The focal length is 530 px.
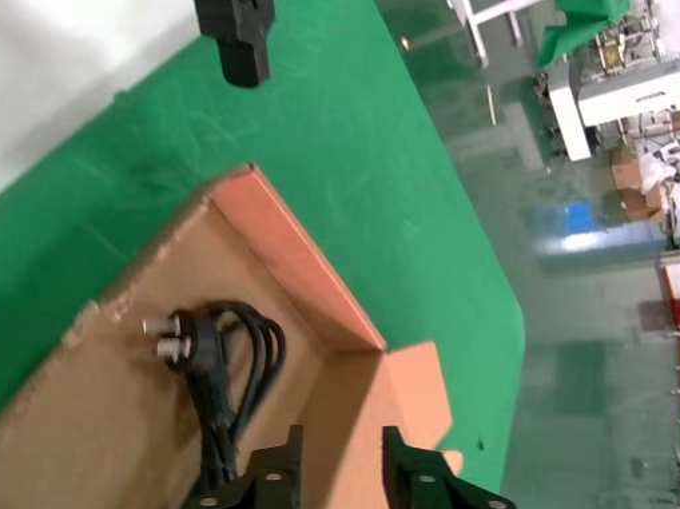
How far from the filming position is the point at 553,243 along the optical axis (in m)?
3.63

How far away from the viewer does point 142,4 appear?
0.35 meters

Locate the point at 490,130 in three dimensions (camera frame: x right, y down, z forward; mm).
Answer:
(887, -731, 3092)

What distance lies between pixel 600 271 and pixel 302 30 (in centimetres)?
442.1

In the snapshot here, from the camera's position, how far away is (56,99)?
11.64 inches

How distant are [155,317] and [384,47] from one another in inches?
16.50

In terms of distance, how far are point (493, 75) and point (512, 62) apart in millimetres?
485

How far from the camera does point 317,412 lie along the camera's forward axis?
381mm

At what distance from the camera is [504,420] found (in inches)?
26.18

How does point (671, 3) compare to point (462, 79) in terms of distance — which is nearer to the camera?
point (462, 79)

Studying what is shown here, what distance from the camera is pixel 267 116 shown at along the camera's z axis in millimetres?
416

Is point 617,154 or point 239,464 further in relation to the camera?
point 617,154

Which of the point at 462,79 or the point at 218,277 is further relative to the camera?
the point at 462,79

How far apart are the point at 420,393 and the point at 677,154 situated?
19.857 feet

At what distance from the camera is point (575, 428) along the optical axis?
3.14 metres

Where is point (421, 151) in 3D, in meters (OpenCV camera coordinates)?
(0.094, -0.119, 0.609)

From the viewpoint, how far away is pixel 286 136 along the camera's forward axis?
42.9 centimetres

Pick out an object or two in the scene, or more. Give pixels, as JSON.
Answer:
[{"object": "cord", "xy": [229, 364]}]
